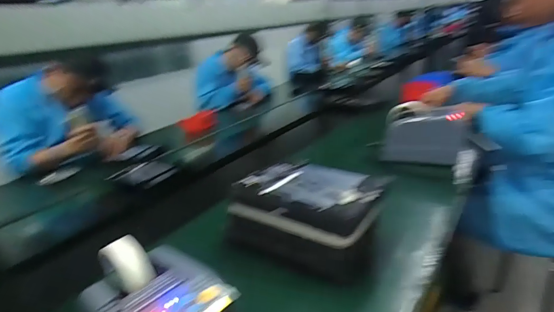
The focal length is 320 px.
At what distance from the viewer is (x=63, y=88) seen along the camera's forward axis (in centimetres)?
126.3

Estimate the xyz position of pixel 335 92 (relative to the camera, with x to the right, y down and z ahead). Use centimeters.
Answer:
(41.7, -45.2, 230.7)

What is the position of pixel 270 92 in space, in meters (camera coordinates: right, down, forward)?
(-0.043, -0.439, 2.210)

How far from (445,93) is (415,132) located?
49.4cm

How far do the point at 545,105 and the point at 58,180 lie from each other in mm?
1546

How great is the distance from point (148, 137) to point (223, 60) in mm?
783

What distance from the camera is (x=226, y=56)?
2.130 metres

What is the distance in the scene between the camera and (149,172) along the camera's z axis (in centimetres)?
119.4

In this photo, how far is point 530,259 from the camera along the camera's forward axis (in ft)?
3.947

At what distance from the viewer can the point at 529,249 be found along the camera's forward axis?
3.291 feet

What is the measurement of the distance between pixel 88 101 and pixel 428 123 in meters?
1.326

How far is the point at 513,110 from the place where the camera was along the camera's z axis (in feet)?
3.131

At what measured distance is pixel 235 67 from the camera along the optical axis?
205.0 cm

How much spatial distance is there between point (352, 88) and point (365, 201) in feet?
6.794

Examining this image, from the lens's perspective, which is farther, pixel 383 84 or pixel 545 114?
pixel 383 84

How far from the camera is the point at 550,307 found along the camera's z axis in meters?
1.008

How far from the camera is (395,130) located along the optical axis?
0.900 meters

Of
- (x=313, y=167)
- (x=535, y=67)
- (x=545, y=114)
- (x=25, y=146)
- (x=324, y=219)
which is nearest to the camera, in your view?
(x=324, y=219)

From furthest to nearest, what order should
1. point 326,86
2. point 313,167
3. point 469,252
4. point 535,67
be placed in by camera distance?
point 326,86, point 469,252, point 535,67, point 313,167

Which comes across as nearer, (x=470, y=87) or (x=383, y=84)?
(x=470, y=87)

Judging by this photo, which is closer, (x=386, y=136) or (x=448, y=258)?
(x=386, y=136)

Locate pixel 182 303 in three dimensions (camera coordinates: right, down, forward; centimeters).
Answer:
(-9.8, 15.3, 33.5)

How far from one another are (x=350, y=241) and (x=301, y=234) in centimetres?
7.8
